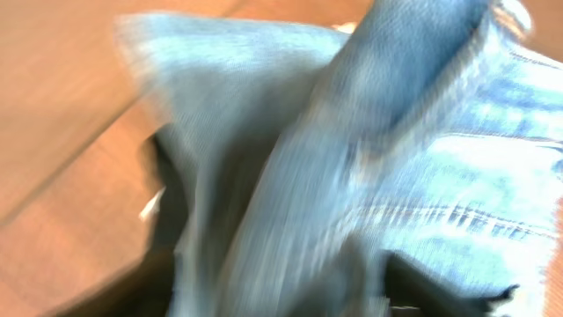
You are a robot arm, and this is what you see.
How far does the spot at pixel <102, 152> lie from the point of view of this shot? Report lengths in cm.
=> 29.3 centimeters.
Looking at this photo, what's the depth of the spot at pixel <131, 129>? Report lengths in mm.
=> 300 millimeters.
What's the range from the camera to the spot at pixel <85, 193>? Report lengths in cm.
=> 28.5 centimeters.
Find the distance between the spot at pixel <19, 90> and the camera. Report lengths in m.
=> 0.300 meters.
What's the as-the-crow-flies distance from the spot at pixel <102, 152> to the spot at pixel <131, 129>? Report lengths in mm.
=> 38 millimeters.
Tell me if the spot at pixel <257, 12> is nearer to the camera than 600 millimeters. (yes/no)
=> Yes.
